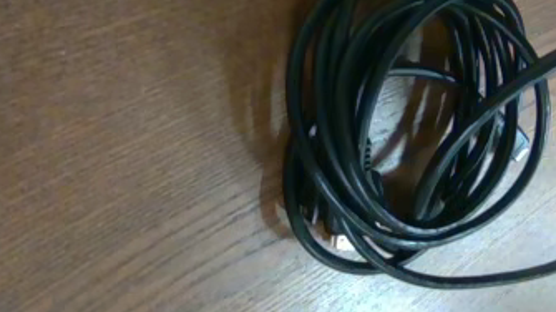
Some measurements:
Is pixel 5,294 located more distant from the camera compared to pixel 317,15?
No
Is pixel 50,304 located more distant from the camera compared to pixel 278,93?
No
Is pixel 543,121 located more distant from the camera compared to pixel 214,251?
Yes
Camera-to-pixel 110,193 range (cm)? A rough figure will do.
Along the camera's viewing axis, pixel 110,193 is 18 centimeters out.
